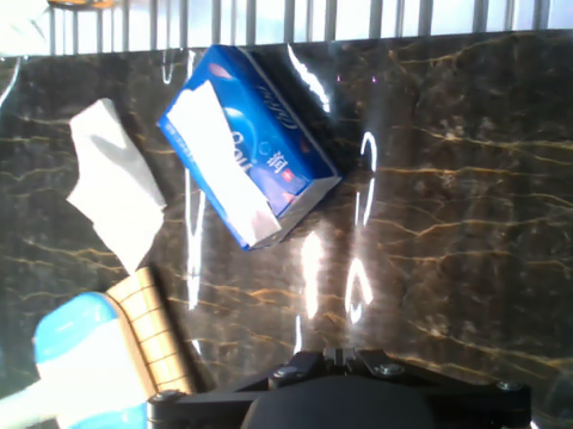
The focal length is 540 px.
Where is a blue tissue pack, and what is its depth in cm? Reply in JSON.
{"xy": [279, 156], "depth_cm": 40.2}
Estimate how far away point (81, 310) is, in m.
0.57
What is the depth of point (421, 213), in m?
0.40
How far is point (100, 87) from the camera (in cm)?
55.9
